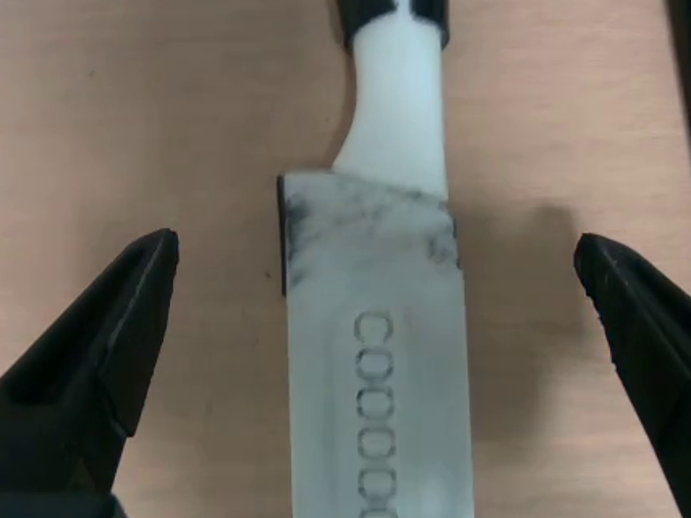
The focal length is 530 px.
**Question:** How far back from the lens is the point at (415, 102)? Report lengths in cm. Use a full sentence.
**Answer:** The z-distance from the camera to the point at (415, 102) is 15.0 centimetres.

**Question:** Who's closer to the camera, the point at (492, 178) or the point at (436, 339)? Use a full sentence.
**Answer:** For the point at (492, 178) versus the point at (436, 339), closer to the camera is the point at (436, 339).

**Question:** How far away from the viewer does the point at (12, 240) sit? Report lengths in cm. Use a full sentence.
**Answer:** In this image, the depth of the point at (12, 240) is roughly 15.8 centimetres.

**Question:** Taking 7 centimetres as the threshold, is the point at (193, 242) beyond it from the camera?
**Answer:** yes

**Question:** Camera distance of the point at (602, 457)? Report lengths in cm. Tell me briefly.
**Answer:** The camera depth at the point at (602, 457) is 14.7 centimetres.

**Question:** In this picture, how far from the camera is the point at (392, 227)? Report lengths in cm. Use a full sentence.
**Answer:** Measured from the camera, the point at (392, 227) is 14.3 centimetres away.

**Question:** What's the distance between the point at (12, 240) and the point at (392, 227)? Report lengths in cm. Use a full sentence.
**Answer:** As the crow flies, the point at (12, 240) to the point at (392, 227) is 11.4 centimetres.

**Question:** In three-dimensional space, how far apart are the point at (492, 178) and the point at (602, 457)? Report lengths in cm. Use a full sentence.
**Answer:** A straight line from the point at (492, 178) to the point at (602, 457) would be 8.5 centimetres long.

